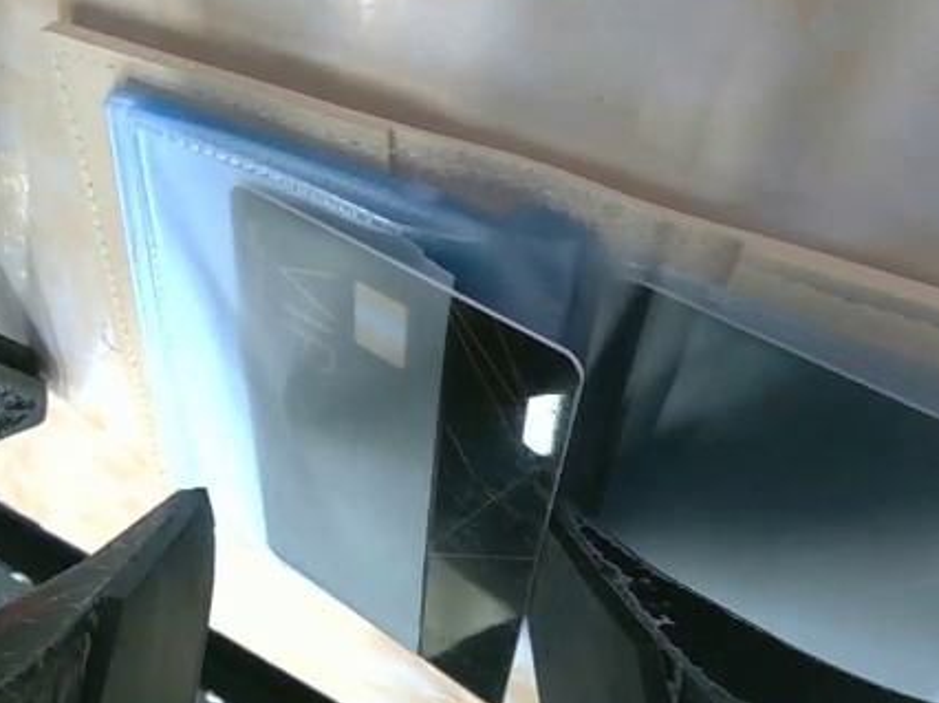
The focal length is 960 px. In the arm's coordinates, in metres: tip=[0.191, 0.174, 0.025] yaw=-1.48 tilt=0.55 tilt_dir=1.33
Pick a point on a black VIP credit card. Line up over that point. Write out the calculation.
Black VIP credit card: pixel (408, 391)
Spot straight below the gripper: (382, 487)
Error right in the picture ≈ 0.004 m
Error up in the picture ≈ 0.023 m
Picture right, in the arm's axes = (cos(yaw), sin(yaw)) = (cos(-1.48), sin(-1.48)) = (0.091, -0.996)
Picture up, in the arm's axes = (-sin(yaw), cos(yaw)) = (0.996, 0.091)
Move = error right × picture right + error up × picture up = 0.004 × (0.091, -0.996) + 0.023 × (0.996, 0.091) = (0.023, -0.002) m
New position = tip + move = (0.191, 0.174) + (0.023, -0.002) = (0.214, 0.172) m
Distance to move = √(0.023² + (-0.002)²) = 0.023 m
Lined up already (within 0.02 m)? 0.023 ≥ 0.02, so no
